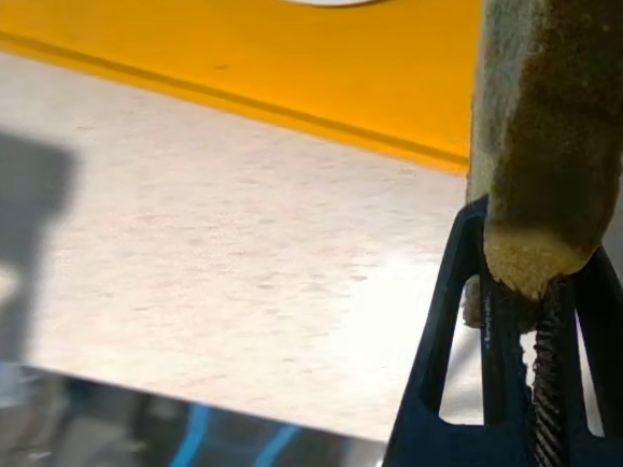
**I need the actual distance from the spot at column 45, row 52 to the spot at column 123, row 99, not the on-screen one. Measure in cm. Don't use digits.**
five centimetres

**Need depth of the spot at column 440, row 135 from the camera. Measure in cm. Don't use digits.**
forty centimetres

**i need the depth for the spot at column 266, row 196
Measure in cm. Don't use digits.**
forty-two centimetres

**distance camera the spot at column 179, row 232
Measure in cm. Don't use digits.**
forty-four centimetres

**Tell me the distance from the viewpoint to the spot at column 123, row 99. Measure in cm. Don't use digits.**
forty-four centimetres

